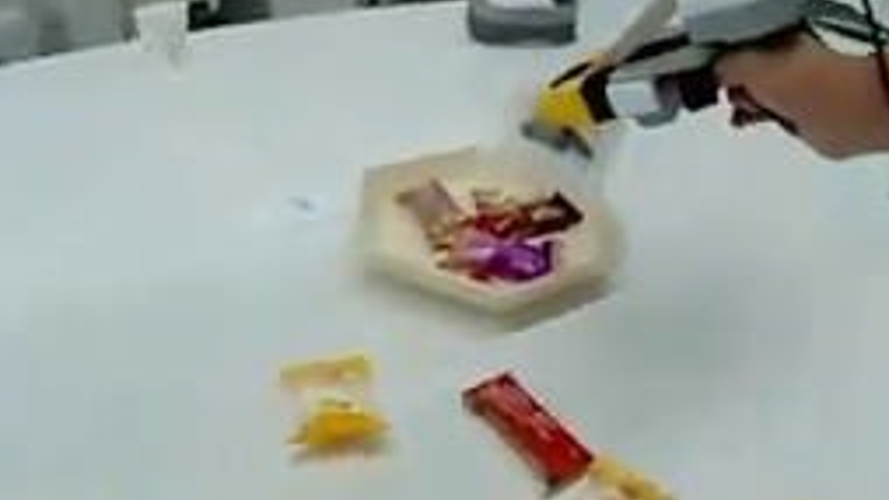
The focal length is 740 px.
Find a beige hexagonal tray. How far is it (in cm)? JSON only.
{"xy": [390, 243], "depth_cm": 56.0}
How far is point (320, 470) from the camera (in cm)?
37.0
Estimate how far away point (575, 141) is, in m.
0.479
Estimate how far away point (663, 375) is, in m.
0.431
